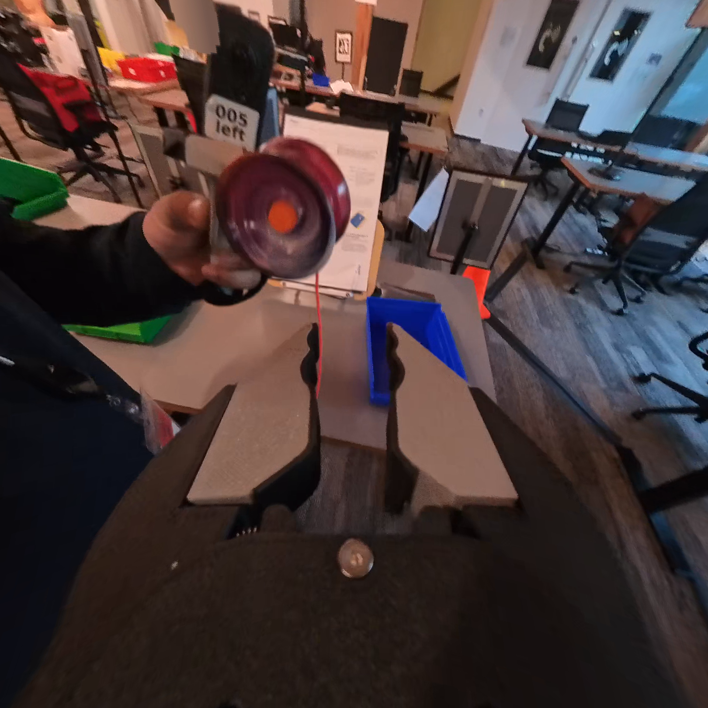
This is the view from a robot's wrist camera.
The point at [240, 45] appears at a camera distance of 213 mm.
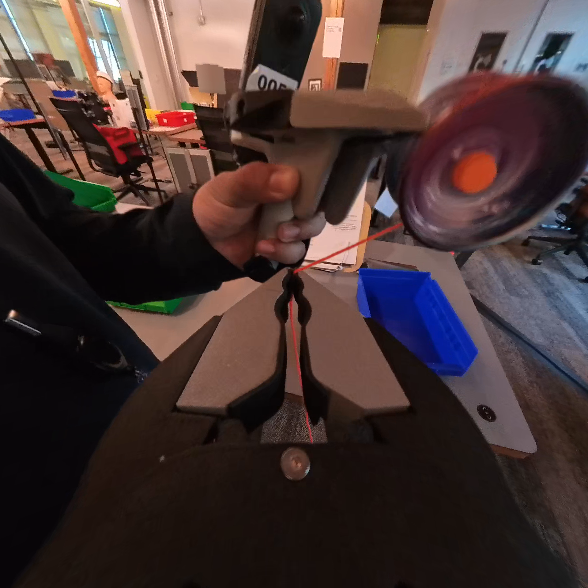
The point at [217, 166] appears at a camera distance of 2662 mm.
